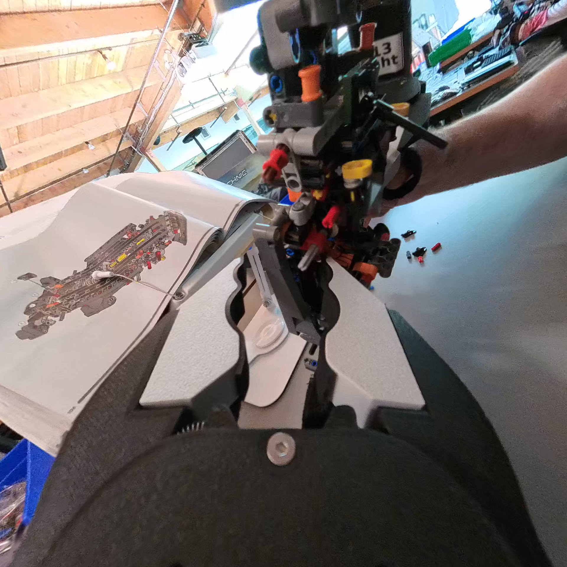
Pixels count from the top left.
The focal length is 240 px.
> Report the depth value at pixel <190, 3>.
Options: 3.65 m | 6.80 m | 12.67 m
3.65 m
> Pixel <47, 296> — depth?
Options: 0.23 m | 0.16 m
0.23 m
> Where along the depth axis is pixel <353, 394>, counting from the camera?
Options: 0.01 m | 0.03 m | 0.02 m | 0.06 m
0.06 m
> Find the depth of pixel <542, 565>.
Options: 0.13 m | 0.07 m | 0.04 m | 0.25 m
0.04 m
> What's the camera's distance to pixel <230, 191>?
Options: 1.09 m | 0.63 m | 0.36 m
0.36 m
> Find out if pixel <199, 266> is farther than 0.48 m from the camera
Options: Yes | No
No
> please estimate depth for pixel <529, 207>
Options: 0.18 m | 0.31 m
0.31 m
